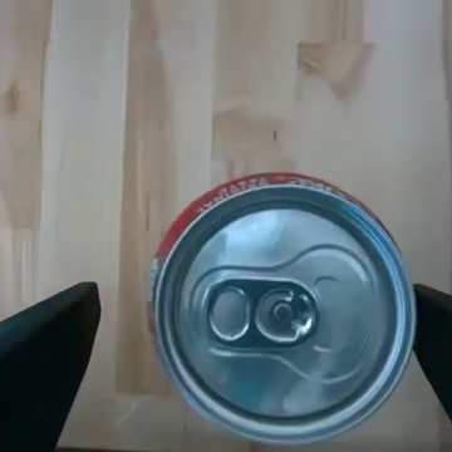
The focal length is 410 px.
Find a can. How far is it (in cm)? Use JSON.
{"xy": [281, 300], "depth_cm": 8.6}
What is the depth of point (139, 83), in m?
0.21
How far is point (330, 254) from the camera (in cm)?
8.7
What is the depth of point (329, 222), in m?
0.09
